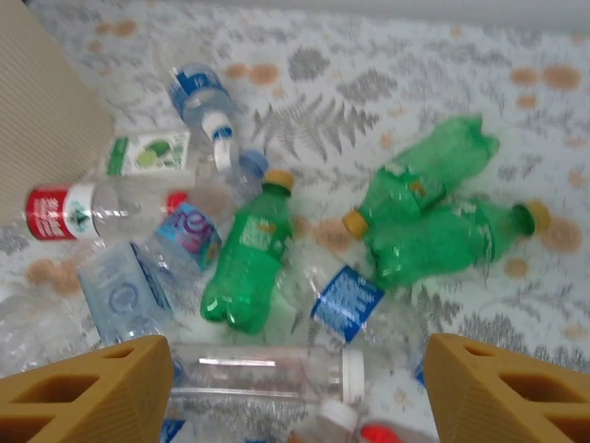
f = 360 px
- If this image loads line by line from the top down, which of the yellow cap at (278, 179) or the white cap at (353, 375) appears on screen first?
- The yellow cap.
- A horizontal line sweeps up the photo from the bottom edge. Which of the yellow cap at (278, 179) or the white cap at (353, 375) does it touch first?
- The white cap.
